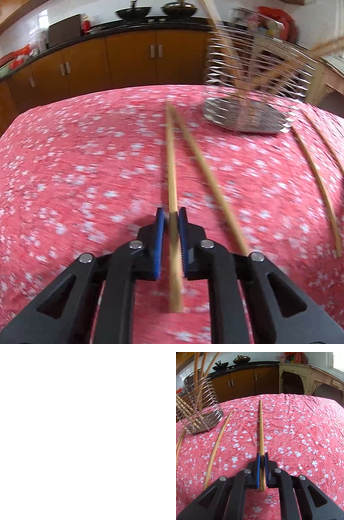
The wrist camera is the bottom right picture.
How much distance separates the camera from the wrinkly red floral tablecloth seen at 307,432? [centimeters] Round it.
15 cm from the camera.

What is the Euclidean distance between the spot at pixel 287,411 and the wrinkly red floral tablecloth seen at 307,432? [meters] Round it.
About 0.09 m.

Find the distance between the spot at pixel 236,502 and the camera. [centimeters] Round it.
About 4 cm.

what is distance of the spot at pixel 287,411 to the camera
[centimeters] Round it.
It's roughly 21 cm from the lens.

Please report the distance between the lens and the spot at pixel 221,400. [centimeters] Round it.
About 116 cm from the camera.

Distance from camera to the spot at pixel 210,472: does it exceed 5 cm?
Yes.

